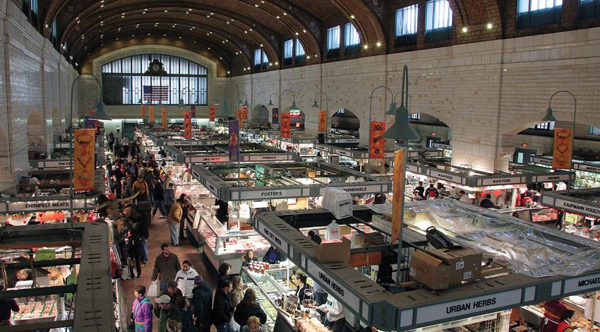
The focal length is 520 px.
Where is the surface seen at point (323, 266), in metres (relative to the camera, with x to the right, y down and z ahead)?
(0.24, 1.03, 5.35)

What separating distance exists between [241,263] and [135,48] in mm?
41490

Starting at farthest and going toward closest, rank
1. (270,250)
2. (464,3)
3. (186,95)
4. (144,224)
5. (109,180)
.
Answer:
(186,95), (109,180), (464,3), (144,224), (270,250)

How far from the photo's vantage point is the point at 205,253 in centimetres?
1313

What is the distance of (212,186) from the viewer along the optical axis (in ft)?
39.0

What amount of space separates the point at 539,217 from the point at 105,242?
12.5 m

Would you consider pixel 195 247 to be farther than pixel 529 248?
Yes

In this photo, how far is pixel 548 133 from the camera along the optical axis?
878 inches

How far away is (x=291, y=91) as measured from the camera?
3378cm

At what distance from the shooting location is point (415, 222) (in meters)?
7.52

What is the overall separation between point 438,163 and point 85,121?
43.9 ft

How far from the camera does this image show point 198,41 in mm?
49250

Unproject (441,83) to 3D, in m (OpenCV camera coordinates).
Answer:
(5.34, -3.13, 19.72)

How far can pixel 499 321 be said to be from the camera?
6066 mm

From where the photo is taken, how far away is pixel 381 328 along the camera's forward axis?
176 inches

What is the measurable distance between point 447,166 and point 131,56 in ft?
130

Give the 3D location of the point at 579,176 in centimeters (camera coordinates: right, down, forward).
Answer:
(889, 35, 1658)

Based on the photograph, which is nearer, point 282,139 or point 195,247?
point 195,247

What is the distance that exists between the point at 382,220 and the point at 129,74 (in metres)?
46.5

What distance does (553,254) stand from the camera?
19.2ft

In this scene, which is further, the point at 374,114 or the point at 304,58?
the point at 304,58

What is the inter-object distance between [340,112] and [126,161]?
65.5 ft

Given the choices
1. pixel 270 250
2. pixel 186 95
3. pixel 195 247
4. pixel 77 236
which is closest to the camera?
pixel 77 236
